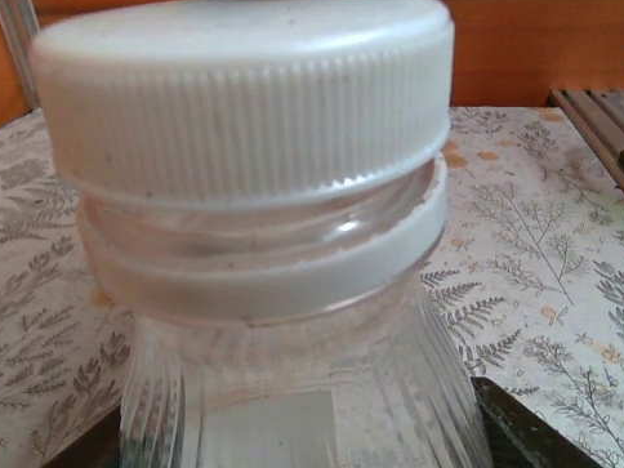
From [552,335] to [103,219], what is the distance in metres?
0.284

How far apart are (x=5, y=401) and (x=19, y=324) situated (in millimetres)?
67

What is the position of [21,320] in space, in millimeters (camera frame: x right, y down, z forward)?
(-189, 56, 324)

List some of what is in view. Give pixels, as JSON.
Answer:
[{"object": "clear bottle", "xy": [298, 438]}]

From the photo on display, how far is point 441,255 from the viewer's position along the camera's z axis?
14.18 inches

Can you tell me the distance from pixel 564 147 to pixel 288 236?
522mm

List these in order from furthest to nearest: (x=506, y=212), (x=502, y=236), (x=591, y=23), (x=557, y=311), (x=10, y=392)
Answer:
(x=591, y=23)
(x=506, y=212)
(x=502, y=236)
(x=557, y=311)
(x=10, y=392)

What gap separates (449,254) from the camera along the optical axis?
1.185 feet

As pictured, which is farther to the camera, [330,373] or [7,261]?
[7,261]

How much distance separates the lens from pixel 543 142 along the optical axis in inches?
20.44

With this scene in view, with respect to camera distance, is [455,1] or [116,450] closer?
[116,450]

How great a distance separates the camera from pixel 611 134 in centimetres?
52.1

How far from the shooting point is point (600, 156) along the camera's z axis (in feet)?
1.593

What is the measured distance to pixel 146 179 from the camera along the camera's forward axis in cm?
5.8

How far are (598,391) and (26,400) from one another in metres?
0.300

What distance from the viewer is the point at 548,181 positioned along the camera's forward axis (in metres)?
0.447

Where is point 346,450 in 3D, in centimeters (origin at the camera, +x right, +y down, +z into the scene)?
(0.5, 3.0, 7.0)

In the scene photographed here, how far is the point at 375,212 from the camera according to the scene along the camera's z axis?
0.066 metres
